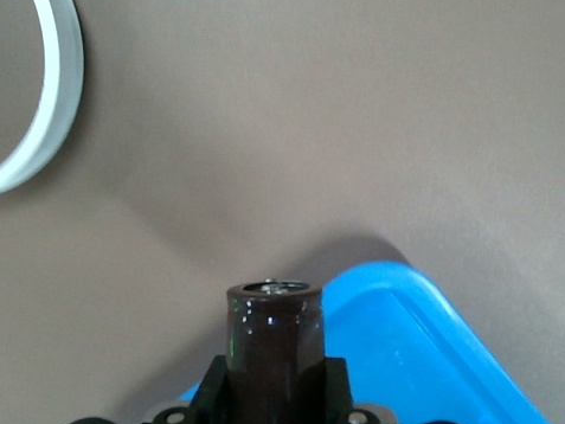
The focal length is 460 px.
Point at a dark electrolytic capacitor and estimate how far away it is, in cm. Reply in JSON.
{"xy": [275, 332], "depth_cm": 12.9}
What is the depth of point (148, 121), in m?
0.25
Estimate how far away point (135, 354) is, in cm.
28.6
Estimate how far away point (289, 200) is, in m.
0.26
